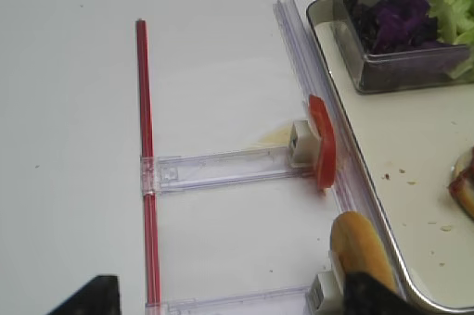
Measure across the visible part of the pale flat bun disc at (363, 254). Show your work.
Actual size: about 2.8 cm
Edges: (342, 267), (382, 244)
Apparent size = sqrt((382 - 342)^2 + (267 - 244)^2) = 46 px
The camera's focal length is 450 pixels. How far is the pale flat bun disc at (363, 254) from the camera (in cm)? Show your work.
Distance from the camera = focal length * actual size / apparent size = 450 * 2.8 / 46 = 27.4 cm
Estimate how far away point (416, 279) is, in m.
0.327
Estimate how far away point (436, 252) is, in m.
0.339
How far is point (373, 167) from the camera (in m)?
0.379
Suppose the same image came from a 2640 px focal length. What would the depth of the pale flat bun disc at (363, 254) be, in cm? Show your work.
Distance from the camera = focal length * actual size / apparent size = 2640 * 2.8 / 46 = 160.7 cm
